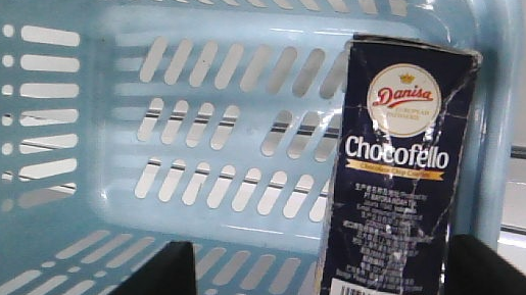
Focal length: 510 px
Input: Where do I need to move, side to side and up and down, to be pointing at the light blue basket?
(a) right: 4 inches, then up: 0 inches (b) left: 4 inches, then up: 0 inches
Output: b
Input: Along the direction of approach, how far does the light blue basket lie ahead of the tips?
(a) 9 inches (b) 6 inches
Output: a
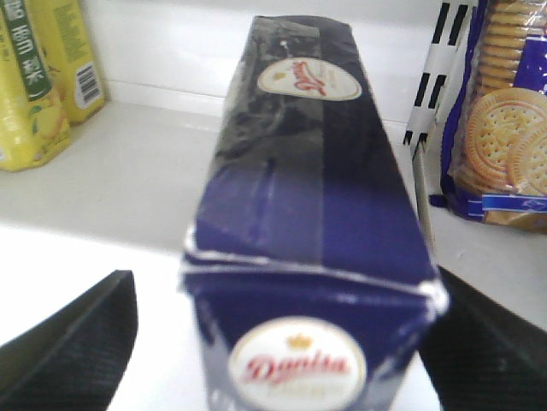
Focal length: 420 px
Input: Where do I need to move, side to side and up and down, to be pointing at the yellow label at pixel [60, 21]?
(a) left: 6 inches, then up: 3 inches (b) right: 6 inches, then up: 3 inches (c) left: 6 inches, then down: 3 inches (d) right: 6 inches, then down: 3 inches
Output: a
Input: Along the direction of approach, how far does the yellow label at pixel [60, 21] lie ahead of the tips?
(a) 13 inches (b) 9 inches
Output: b
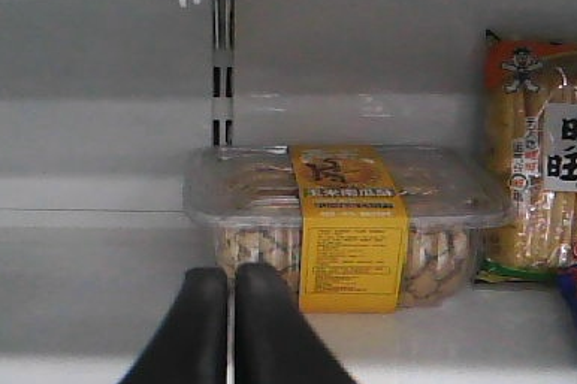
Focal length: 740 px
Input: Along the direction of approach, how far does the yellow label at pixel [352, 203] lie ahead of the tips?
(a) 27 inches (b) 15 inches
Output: b
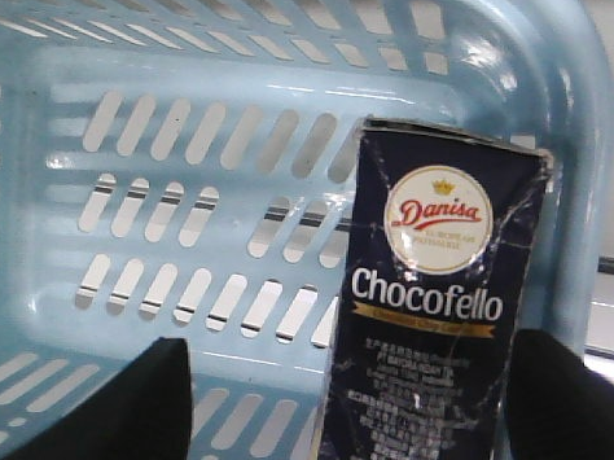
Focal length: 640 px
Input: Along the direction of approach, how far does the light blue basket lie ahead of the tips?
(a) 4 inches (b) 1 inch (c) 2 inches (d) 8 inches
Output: d
